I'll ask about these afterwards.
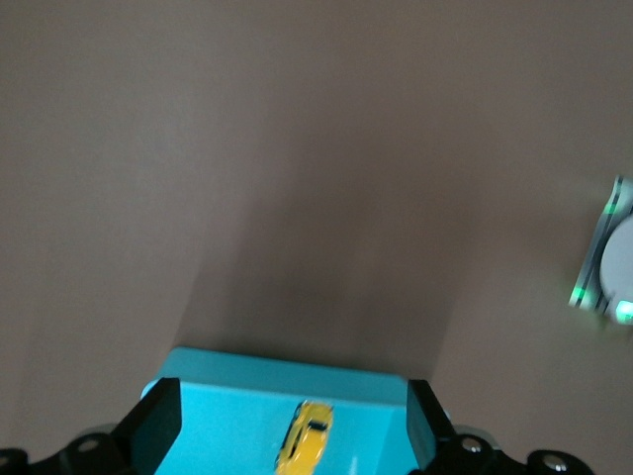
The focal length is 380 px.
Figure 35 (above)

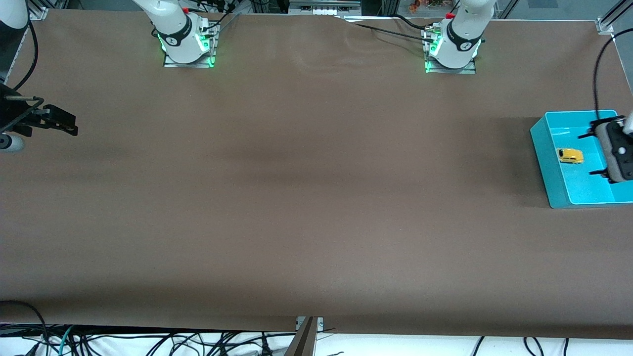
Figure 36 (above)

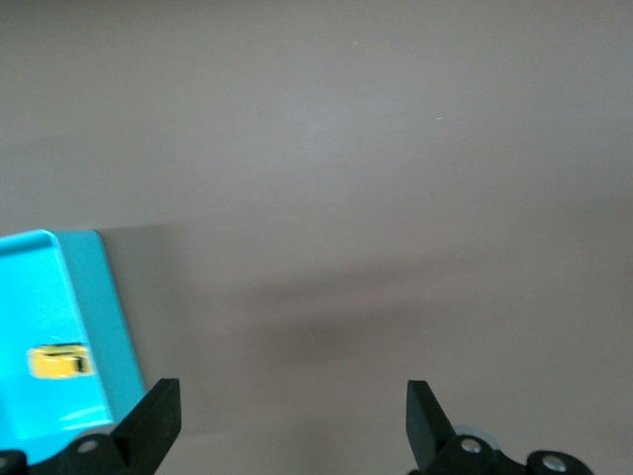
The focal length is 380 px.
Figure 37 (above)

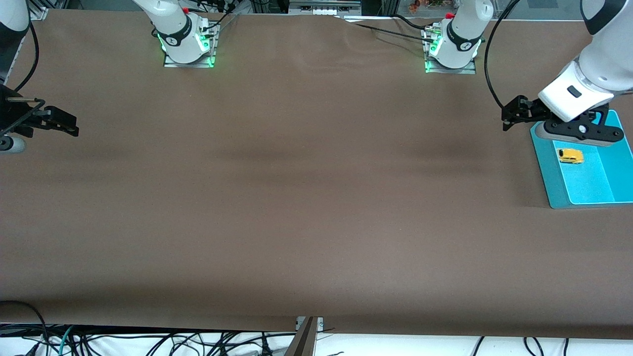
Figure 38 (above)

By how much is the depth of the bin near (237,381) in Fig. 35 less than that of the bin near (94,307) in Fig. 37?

12.9 centimetres

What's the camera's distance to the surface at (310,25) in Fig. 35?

42.5 centimetres

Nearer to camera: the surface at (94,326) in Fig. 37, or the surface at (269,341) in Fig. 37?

the surface at (94,326) in Fig. 37

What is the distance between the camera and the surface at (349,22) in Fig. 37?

51.0 centimetres

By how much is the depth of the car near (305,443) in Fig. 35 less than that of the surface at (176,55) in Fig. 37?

6.9 centimetres

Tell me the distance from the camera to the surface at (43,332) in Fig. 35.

40.5 centimetres

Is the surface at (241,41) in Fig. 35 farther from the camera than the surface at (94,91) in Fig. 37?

nope

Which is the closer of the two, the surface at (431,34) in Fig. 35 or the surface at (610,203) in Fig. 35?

the surface at (431,34) in Fig. 35

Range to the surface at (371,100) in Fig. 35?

45.3 centimetres

